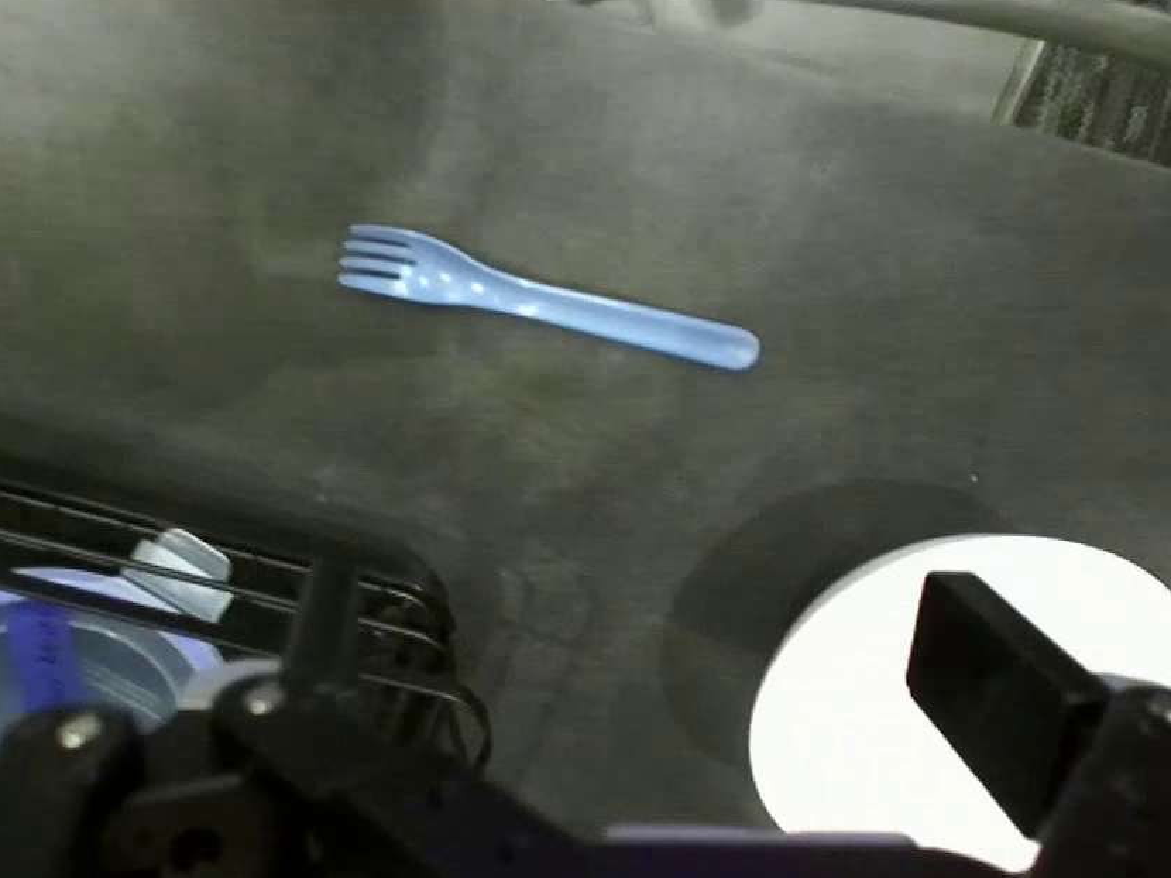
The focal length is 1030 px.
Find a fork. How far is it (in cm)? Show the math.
Location: (401, 263)
Endpoints: (343, 251), (760, 347)
Size in the image = sqrt((760 - 343)**2 + (347 - 251)**2) = 428 px
Actual size ~ 17.4 cm
Depth = focal length * actual size / size in the image = 1030 * 17.4 / 428 = 41.9 cm
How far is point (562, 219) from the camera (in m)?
0.404
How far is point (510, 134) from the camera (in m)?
0.391
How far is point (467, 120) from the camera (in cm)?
38.8
